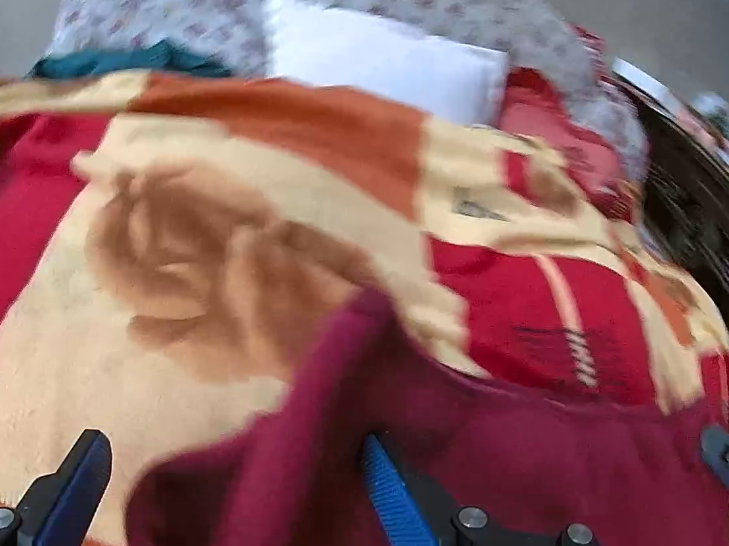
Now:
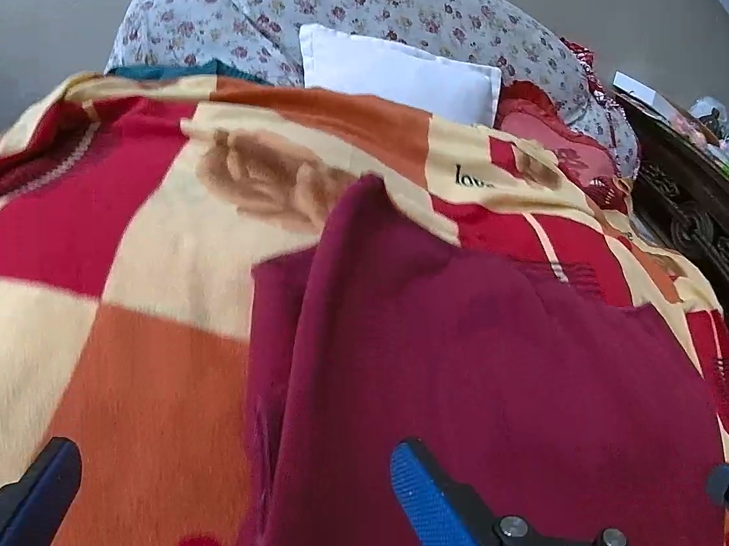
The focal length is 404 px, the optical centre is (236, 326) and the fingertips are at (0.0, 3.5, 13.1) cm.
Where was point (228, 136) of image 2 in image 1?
[134, 180]
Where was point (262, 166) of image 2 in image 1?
[182, 225]
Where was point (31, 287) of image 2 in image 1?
out of view
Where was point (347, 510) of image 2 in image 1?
out of view
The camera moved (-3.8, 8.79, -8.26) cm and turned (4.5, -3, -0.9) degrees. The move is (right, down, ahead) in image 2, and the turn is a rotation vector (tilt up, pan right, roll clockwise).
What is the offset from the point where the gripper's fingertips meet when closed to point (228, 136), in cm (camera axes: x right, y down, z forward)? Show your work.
Same point in image 1: (134, 180)
Lens distortion: too large to triangulate
Depth by eye ≈ 29.5 cm
Right of the camera ≈ -0.6 cm
Down from the camera ≈ -15.1 cm
Offset = (right, down, depth) − fingertips = (-0.6, -15.1, 29.5) − (0.0, 3.5, 13.1) = (-0.6, -18.6, 16.4) cm
Between the fingers? no
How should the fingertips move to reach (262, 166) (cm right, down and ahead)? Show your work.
Same point in image 1: (182, 225)
Lens distortion: too large to triangulate
Depth by eye ≈ 29.5 cm
Right of the camera ≈ 2.0 cm
Down from the camera ≈ -12.4 cm
Offset = (right, down, depth) − fingertips = (2.0, -12.4, 29.5) − (0.0, 3.5, 13.1) = (2.0, -15.9, 16.4) cm
Between the fingers? no
